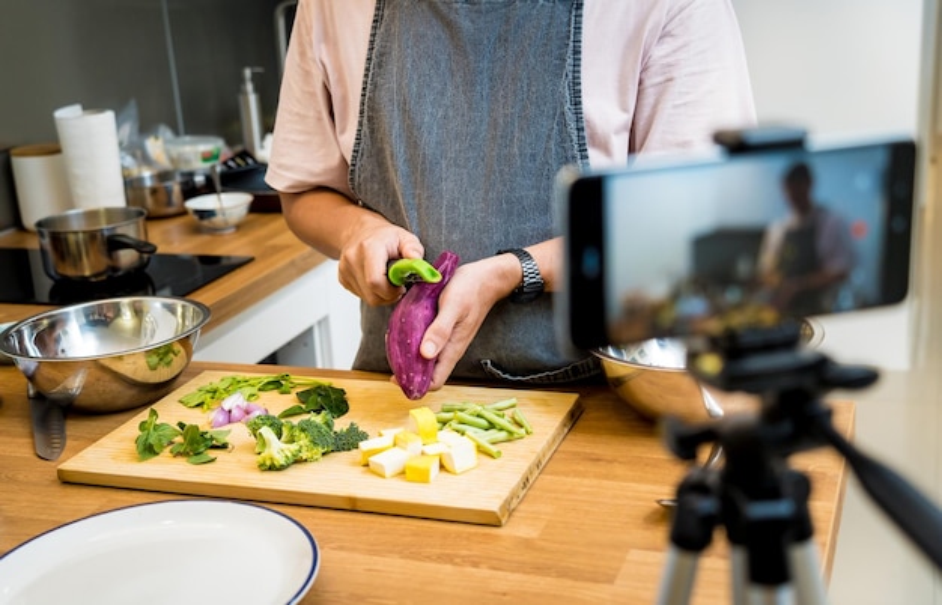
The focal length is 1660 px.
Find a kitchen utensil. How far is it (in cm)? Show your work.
Location: (342, 467)
Endpoints: (57, 467), (554, 449)
Apparent size = sqrt((554 - 57)^2 + (467 - 449)^2) = 497 px
True size ≈ 40.4 cm
Distance = focal length * true size / apparent size = 1660 * 40.4 / 497 = 134.9 cm
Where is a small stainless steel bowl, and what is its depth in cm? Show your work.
Location: (668, 376)
Endpoints: (608, 383), (819, 343)
Apparent size = sqrt((819 - 608)^2 + (383 - 343)^2) = 215 px
True size ≈ 17.9 cm
Distance = focal length * true size / apparent size = 1660 * 17.9 / 215 = 138.2 cm
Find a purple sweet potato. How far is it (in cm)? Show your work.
Location: (416, 328)
Endpoints: (402, 390), (446, 250)
Apparent size = sqrt((446 - 402)^2 + (390 - 250)^2) = 147 px
True size ≈ 12.6 cm
Distance = focal length * true size / apparent size = 1660 * 12.6 / 147 = 142.3 cm
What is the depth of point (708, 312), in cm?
91.1
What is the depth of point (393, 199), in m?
1.58
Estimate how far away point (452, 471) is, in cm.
132.2
